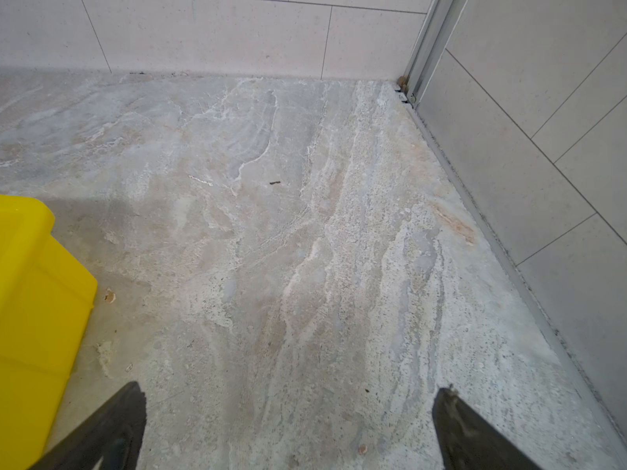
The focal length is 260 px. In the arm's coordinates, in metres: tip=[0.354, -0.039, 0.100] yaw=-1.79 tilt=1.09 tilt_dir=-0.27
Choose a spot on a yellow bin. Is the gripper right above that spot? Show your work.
Yellow bin: at (14, 289)
Where the gripper would land: (284, 419)
Error right in the picture ~ -0.127 m
Error up in the picture ~ 0.042 m
Picture right, in the arm's axes = (cos(yaw), sin(yaw)) = (cos(-1.79), sin(-1.79)) = (-0.217, -0.976)
Picture up, in the arm's axes = (-sin(yaw), cos(yaw)) = (0.976, -0.217)
Move = error right * picture right + error up * picture up = -0.127 * (-0.217, -0.976) + 0.042 * (0.976, -0.217) = (0.069, 0.115) m
Target = tip + move = (0.354, -0.039) + (0.069, 0.115) = (0.423, 0.076) m
Distance to move = sqrt(0.069**2 + 0.115**2) = 0.134 m
Lined up (within 0.02 m)? 0.134 >= 0.02, so no
